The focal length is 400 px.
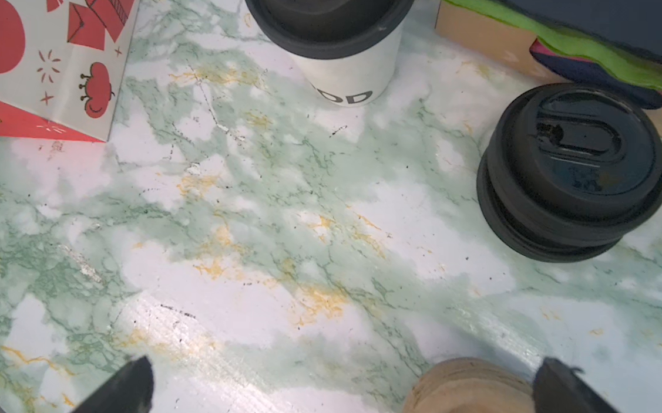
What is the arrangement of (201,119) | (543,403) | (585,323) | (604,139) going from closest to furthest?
(543,403) < (604,139) < (585,323) < (201,119)

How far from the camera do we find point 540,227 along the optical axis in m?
0.214

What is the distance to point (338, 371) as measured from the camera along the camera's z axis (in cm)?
26.6

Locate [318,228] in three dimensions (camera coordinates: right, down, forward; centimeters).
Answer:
(-0.7, 1.3, 27.7)

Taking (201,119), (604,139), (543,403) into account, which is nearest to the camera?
(543,403)

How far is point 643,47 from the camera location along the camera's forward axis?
192 mm

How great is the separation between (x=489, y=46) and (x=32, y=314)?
374mm

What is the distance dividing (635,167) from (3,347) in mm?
422

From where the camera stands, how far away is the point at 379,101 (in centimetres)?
27.9

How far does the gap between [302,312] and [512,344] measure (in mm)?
132

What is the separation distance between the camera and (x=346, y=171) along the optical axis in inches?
10.96

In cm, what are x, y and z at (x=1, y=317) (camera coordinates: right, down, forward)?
(-24.4, 7.5, 31.0)

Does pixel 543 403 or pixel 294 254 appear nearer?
pixel 543 403

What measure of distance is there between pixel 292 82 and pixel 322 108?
0.032 m

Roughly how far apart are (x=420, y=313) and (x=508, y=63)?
16.9cm

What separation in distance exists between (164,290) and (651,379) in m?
0.309

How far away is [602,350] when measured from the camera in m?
0.241

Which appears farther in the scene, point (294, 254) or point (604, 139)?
point (294, 254)

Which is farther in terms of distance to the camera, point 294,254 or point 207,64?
point 207,64

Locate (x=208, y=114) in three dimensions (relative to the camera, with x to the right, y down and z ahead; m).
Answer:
(-0.093, -0.069, 0.301)

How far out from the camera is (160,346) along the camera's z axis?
28.7cm

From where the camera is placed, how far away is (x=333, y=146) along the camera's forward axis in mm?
282

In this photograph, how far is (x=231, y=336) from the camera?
279 mm
